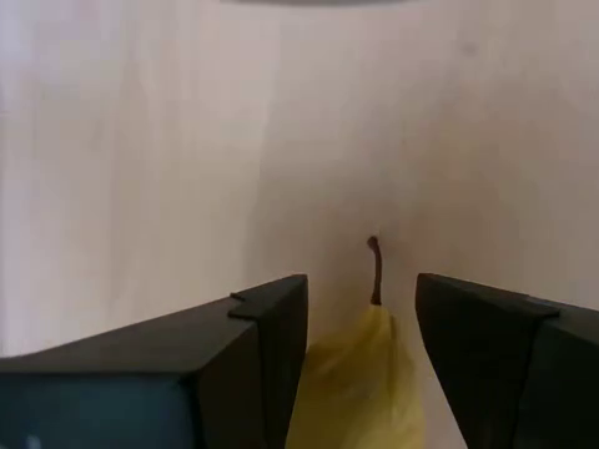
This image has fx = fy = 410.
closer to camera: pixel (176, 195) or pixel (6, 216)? pixel (176, 195)
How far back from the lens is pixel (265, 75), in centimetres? 11.5 centimetres
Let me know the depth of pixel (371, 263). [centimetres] 11.6 centimetres
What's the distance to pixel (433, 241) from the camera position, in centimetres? 10.9 centimetres
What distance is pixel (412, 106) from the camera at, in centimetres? 10.5 centimetres
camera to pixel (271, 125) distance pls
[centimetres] 11.7 centimetres
